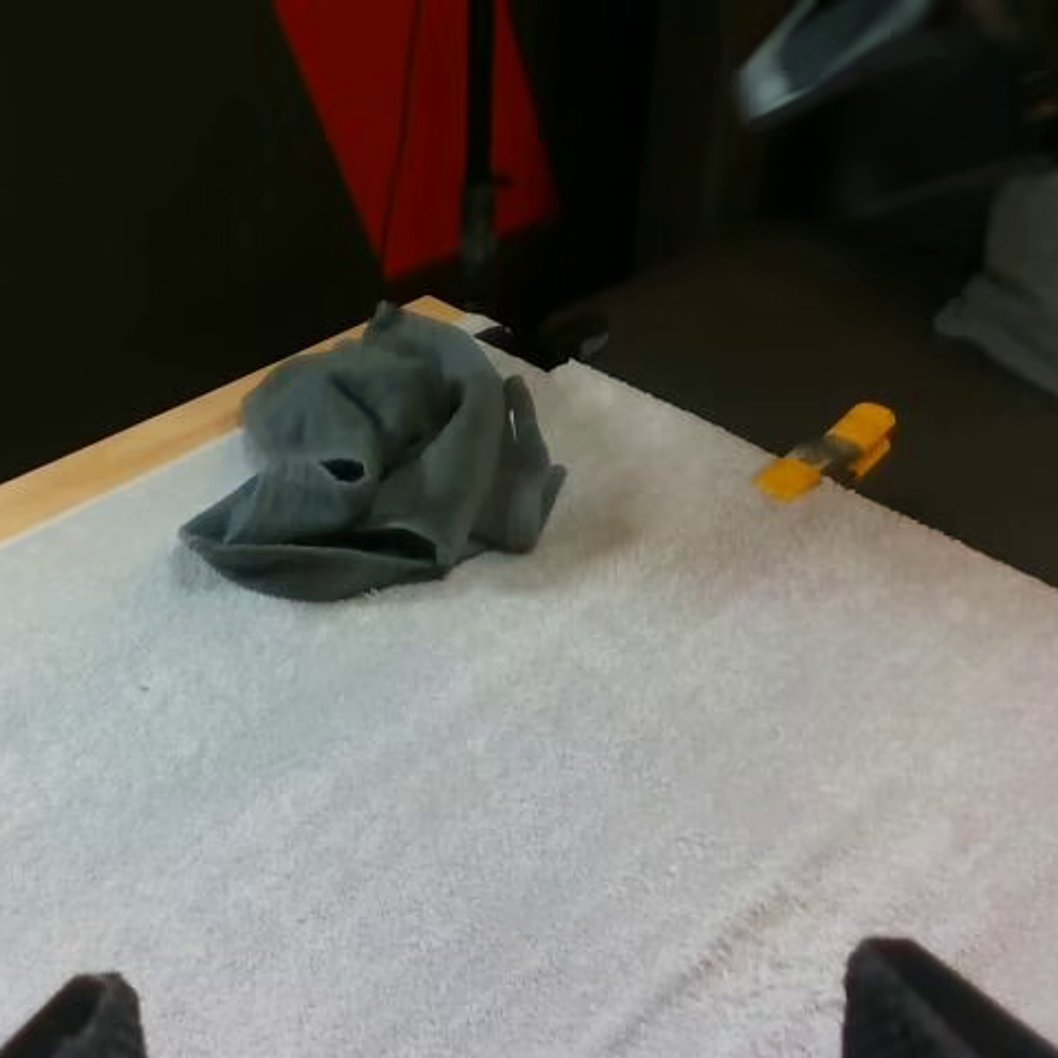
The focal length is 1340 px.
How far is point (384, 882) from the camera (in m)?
0.50
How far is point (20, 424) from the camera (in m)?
1.00
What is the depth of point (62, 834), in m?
0.51
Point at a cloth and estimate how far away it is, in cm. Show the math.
Position in the image: (404, 461)
Edge pixels: (246, 405), (533, 546)
Size in the image = sqrt((533 - 246)^2 + (546 - 405)^2) = 320 px
Physical size ≈ 16.9 cm
Depth = focal length * physical size / size in the image = 1340 * 16.9 / 320 = 70.8 cm
